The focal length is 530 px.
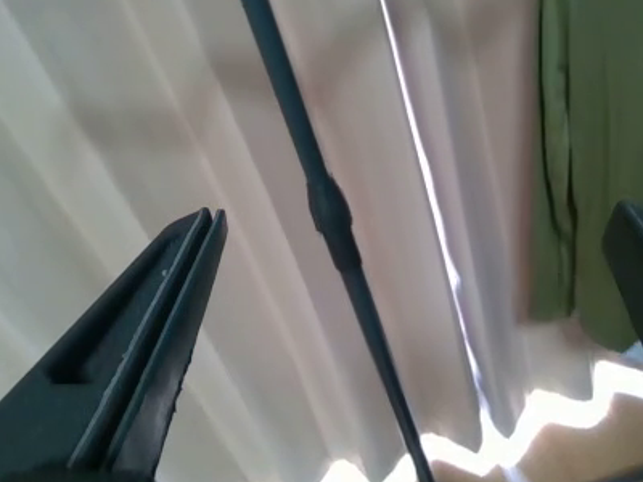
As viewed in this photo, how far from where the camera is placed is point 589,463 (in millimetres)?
993

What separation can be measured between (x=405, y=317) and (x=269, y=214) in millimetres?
315

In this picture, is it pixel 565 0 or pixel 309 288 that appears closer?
pixel 565 0

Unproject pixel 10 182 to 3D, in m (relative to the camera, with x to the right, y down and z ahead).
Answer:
(-0.384, -0.073, 0.688)

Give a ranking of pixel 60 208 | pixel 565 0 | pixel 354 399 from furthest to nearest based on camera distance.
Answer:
1. pixel 354 399
2. pixel 60 208
3. pixel 565 0

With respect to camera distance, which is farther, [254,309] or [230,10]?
[254,309]

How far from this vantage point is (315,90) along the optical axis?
68.5 cm

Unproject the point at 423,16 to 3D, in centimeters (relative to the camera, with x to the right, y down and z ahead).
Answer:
(12.6, -27.5, 63.1)

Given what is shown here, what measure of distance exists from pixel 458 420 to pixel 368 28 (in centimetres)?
77.8

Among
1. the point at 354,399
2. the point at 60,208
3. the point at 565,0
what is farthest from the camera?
the point at 354,399

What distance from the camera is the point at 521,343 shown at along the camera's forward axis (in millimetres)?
967

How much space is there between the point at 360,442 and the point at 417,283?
392 mm

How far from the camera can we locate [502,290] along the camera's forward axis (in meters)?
0.89

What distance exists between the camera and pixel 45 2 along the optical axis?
0.59 m

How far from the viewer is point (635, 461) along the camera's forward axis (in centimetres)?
96.5

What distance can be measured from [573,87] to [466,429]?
0.73 meters

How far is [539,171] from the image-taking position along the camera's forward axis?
0.75 meters

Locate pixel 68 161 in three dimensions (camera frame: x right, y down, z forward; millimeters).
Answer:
(-312, -99, 682)

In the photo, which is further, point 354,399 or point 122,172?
point 354,399

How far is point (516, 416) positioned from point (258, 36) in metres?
0.96

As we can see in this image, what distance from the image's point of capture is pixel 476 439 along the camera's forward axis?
1.07 metres

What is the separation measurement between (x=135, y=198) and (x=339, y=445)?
2.174ft

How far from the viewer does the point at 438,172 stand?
75.1 centimetres
